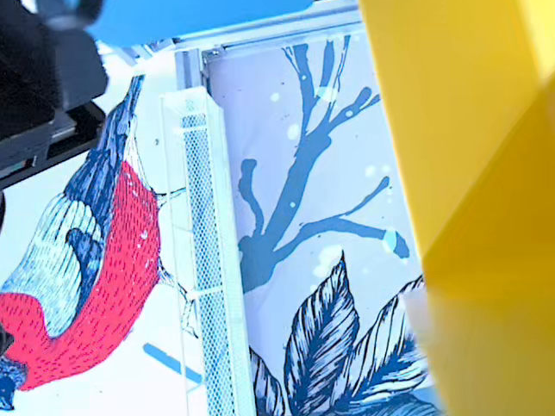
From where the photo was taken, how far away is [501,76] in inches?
7.38

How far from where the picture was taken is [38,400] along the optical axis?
0.811 m

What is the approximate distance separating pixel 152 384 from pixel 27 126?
60.8cm

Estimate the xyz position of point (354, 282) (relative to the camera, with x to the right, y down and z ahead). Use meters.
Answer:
(0.102, 0.085, 0.748)

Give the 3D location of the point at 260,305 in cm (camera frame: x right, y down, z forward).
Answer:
(-1.2, 10.9, 77.1)

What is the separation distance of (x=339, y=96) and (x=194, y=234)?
0.247 m

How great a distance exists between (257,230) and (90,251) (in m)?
0.207

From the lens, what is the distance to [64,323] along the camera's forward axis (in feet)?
2.677

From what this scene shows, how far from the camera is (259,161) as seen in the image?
790 mm

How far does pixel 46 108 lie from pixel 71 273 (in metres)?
0.631

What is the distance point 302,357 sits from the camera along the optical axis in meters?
0.753

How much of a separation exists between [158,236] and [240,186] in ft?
0.378

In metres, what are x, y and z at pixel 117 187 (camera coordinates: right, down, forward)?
(-0.193, -0.031, 0.821)

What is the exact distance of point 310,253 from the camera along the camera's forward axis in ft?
2.505

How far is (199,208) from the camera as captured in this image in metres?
0.791

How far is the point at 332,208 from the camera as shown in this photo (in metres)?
0.764

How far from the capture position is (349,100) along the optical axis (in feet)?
2.531
